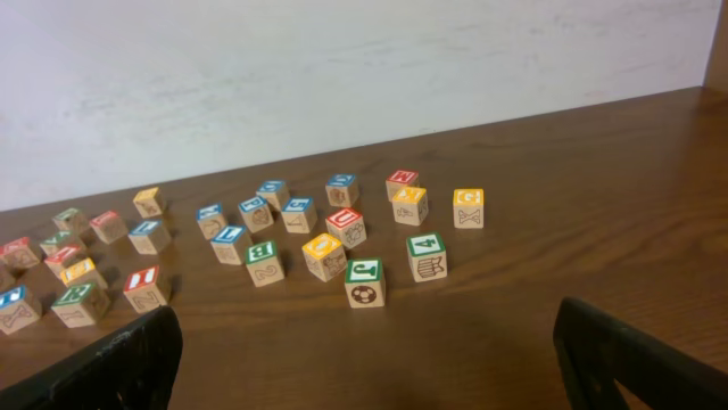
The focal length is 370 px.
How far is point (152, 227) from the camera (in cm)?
44.6
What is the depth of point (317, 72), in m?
0.564
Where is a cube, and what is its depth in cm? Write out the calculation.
Location: (425, 245)
Edge pixels: (422, 234), (431, 279)
Span in pixels = √((431 - 422)² + (279 - 234)²) = 46 px
Real span ≈ 4.1 cm
Distance from the camera = focal length · real span / span in pixels = 370 · 4.1 / 46 = 33.0 cm
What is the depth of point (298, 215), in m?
0.421
